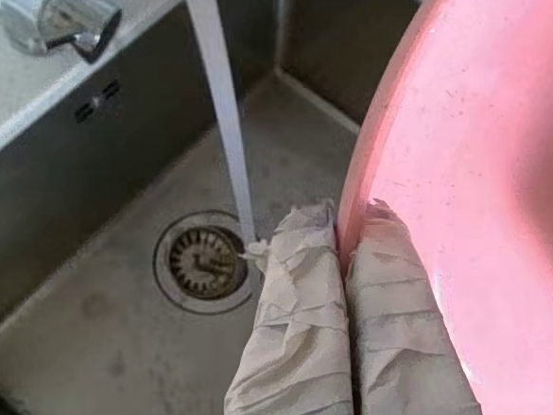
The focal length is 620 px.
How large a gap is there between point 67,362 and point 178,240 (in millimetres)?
157

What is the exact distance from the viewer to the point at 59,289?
57.4 cm

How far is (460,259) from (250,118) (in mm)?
538

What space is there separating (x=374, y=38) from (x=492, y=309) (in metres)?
0.440

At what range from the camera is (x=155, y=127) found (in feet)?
1.909

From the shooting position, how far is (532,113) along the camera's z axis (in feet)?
0.557

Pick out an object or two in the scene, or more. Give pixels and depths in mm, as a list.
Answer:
- drain strainer (203,261): 605 mm
- sink (95,361): 545 mm

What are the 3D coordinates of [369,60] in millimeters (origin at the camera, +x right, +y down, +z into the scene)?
(90, -141, 603)

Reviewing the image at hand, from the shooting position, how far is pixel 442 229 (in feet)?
0.529

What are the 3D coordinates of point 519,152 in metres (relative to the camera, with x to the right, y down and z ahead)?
(0.068, -0.015, 0.173)

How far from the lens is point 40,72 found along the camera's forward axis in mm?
459

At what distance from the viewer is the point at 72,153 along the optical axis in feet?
1.663

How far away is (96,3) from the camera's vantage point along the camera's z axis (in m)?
0.401

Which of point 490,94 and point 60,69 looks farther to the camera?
point 60,69

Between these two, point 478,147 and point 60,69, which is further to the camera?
point 60,69

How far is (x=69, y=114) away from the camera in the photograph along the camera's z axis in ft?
1.568

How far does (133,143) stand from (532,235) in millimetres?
443
